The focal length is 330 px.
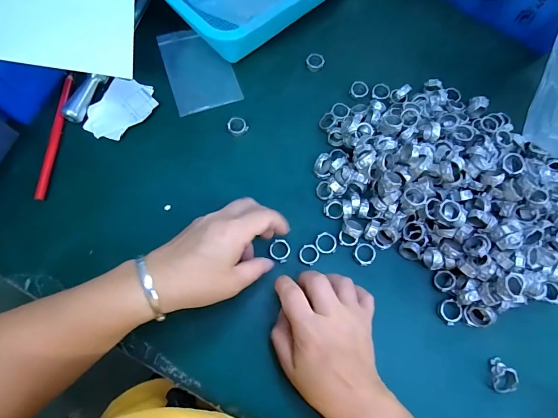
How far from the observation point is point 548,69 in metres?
0.375

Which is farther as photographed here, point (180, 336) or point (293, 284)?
point (180, 336)

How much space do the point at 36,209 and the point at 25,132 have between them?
9.9cm

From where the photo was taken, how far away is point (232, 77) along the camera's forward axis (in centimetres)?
40.7

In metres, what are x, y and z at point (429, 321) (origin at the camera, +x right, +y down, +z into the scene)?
(0.153, 0.114, 0.332)

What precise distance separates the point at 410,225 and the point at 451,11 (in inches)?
12.48

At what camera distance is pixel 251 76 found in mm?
408

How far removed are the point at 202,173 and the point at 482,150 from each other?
299 millimetres

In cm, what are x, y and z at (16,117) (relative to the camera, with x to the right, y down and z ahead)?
(-29.0, -10.2, 36.0)

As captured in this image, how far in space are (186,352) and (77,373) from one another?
0.309ft

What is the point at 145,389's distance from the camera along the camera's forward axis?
390mm

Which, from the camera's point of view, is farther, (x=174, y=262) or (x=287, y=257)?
(x=287, y=257)

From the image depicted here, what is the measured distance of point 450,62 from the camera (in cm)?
43.6

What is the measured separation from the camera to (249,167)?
377mm

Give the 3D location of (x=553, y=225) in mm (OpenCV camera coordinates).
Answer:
(293, 18, 350)

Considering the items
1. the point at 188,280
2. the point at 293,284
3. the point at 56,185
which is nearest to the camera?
the point at 188,280

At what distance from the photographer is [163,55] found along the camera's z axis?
414 millimetres

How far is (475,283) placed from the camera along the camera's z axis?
1.054ft

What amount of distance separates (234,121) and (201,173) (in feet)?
0.237

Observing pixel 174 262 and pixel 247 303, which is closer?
pixel 174 262

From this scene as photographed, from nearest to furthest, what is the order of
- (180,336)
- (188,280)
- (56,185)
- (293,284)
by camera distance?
1. (188,280)
2. (293,284)
3. (180,336)
4. (56,185)

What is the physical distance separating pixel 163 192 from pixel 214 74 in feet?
0.535

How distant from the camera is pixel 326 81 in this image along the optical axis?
0.409 m
